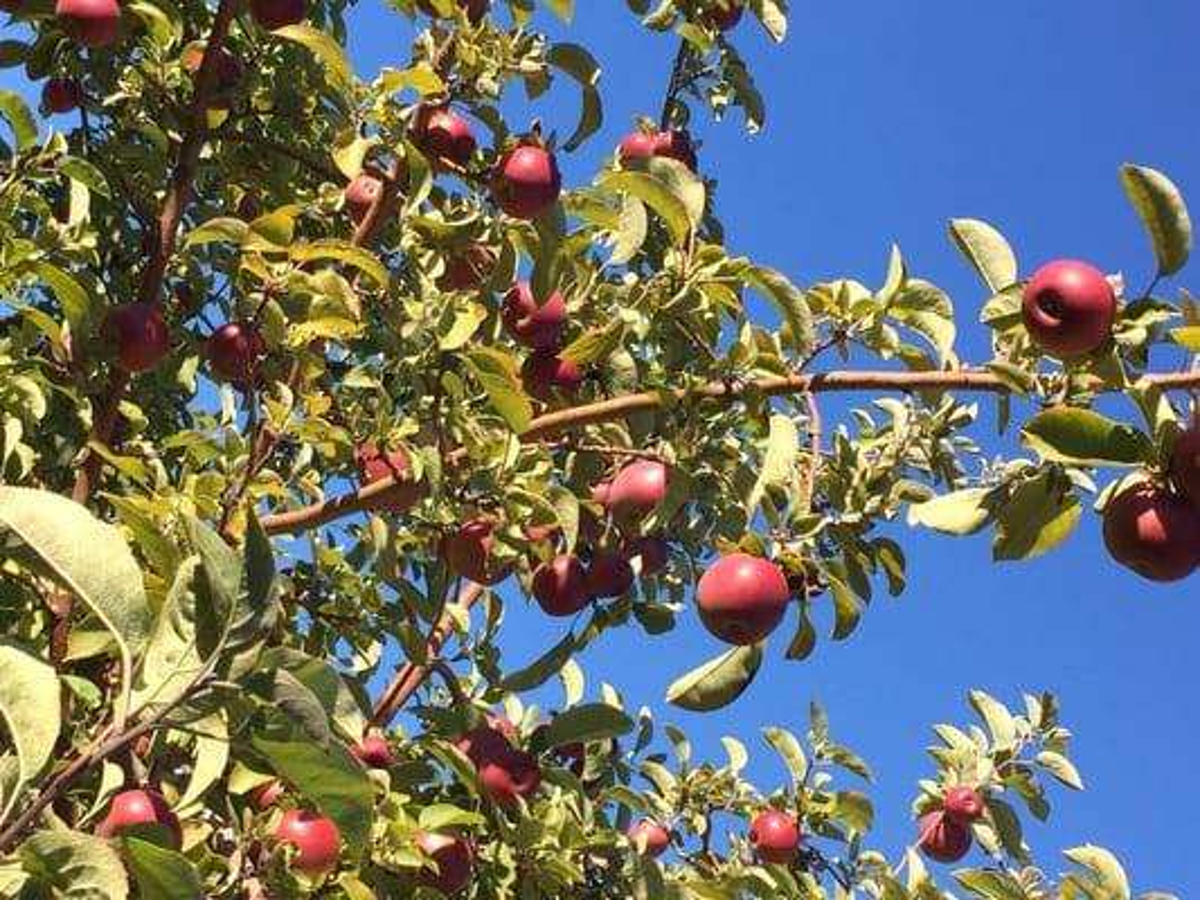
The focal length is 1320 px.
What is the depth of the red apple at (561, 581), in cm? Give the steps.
Edge pixels: (562, 553), (562, 617)
Actual span ≈ 16.4 cm
Apparent span = 617 - 553 = 64 px
Distance from the camera = focal length * actual span / apparent span = 1320 * 16.4 / 64 = 338.2 cm
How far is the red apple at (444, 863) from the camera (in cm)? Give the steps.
Edge pixels: (445, 832), (445, 894)
Actual span ≈ 14.2 cm
Apparent span = 894 - 832 = 62 px
Distance from the camera = focal length * actual span / apparent span = 1320 * 14.2 / 62 = 302.3 cm
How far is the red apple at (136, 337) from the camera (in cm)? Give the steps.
Edge pixels: (137, 301), (137, 373)
Actual span ≈ 17.1 cm
Apparent span = 373 - 301 = 72 px
Distance from the camera = focal length * actual span / apparent span = 1320 * 17.1 / 72 = 313.5 cm
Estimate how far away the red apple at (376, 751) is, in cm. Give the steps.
Edge pixels: (353, 751), (392, 751)
Actual span ≈ 9.5 cm
Apparent span = 392 - 353 = 39 px
Distance from the camera = focal length * actual span / apparent span = 1320 * 9.5 / 39 = 321.5 cm
